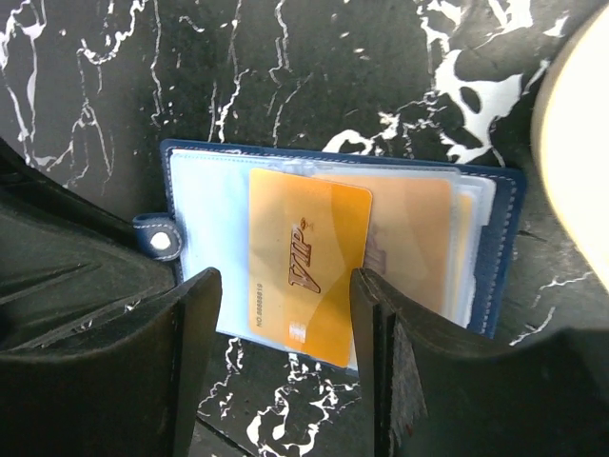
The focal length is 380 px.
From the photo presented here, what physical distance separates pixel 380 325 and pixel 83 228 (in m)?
0.138

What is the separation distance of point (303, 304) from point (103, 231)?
0.340ft

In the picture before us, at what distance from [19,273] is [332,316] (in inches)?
5.17

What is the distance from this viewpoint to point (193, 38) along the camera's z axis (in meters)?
0.161

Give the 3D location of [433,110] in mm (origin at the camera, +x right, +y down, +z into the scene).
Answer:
(45, -42, 131)

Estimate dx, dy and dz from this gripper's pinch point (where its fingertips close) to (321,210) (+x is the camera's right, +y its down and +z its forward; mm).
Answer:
(14, -25, 1)

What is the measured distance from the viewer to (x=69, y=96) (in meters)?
0.204

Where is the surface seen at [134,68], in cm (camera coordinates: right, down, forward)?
(-8.2, -7.9, 17.9)

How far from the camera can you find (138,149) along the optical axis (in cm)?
19.6

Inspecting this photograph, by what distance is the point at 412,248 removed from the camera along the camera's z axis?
0.470 ft

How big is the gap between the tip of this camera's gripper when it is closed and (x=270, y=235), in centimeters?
2.3

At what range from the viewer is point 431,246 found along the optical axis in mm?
142

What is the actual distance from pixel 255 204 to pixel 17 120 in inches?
7.13

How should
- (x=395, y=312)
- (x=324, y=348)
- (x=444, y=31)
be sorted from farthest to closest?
(x=324, y=348), (x=444, y=31), (x=395, y=312)

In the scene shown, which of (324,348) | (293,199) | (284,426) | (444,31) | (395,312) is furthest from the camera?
(284,426)

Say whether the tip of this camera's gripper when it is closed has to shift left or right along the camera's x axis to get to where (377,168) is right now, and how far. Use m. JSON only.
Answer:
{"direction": "right", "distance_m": 0.036}

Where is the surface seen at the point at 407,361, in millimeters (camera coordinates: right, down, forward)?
(21, 26, 75)

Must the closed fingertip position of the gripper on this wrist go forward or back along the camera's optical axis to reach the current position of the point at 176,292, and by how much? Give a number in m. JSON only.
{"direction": "back", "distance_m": 0.039}

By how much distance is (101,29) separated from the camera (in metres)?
0.180

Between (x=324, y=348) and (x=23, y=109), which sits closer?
(x=324, y=348)

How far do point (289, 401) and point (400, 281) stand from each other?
108mm

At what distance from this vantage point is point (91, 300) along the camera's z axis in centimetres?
16.9

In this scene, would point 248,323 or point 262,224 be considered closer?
point 262,224

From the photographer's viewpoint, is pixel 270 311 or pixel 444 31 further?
pixel 270 311

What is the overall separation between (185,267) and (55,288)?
57 mm

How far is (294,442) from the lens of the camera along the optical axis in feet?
0.724

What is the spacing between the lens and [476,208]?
0.437 feet
